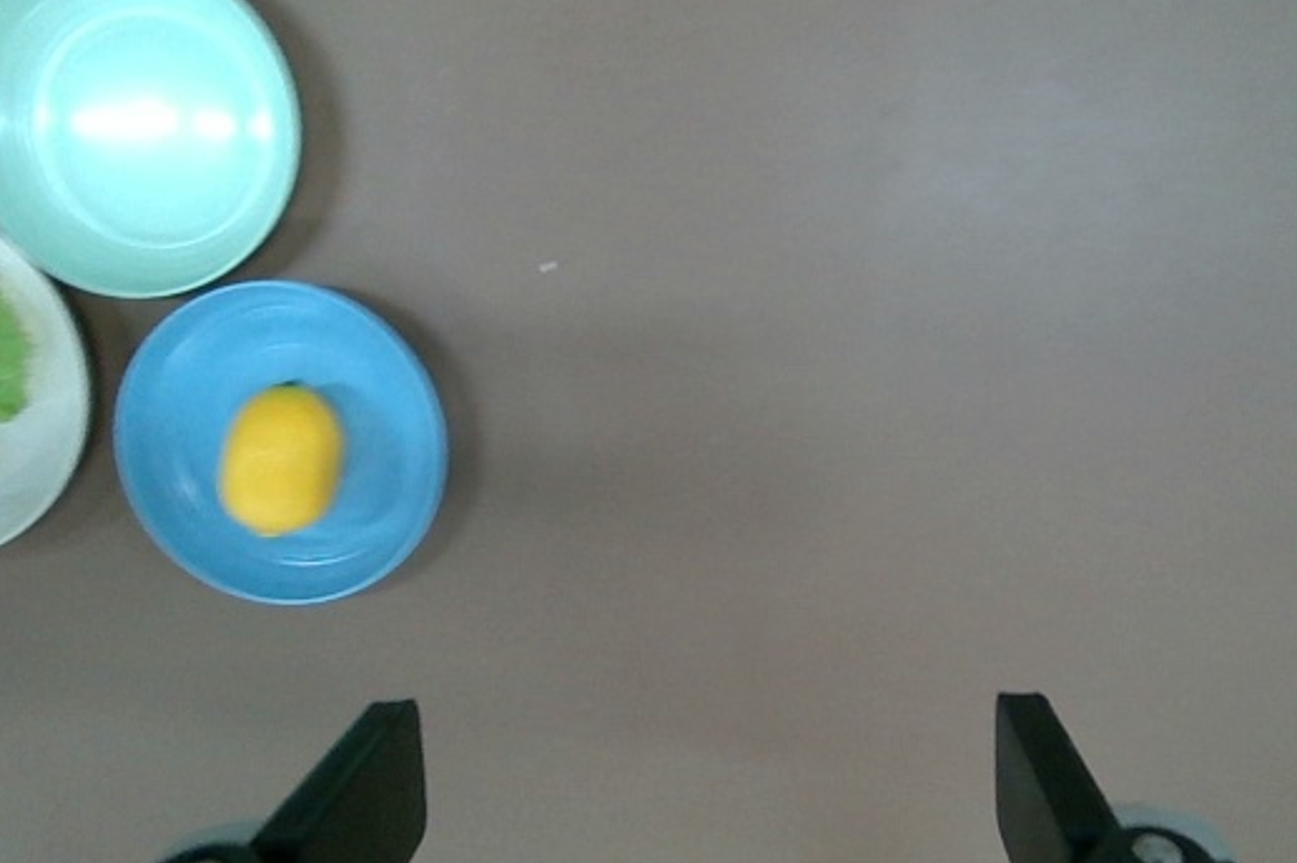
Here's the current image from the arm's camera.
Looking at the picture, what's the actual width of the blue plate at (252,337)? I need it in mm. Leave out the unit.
196
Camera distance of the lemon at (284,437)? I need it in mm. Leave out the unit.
543
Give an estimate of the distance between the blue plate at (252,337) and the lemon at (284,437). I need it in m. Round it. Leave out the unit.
0.08
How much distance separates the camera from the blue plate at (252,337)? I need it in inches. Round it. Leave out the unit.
23
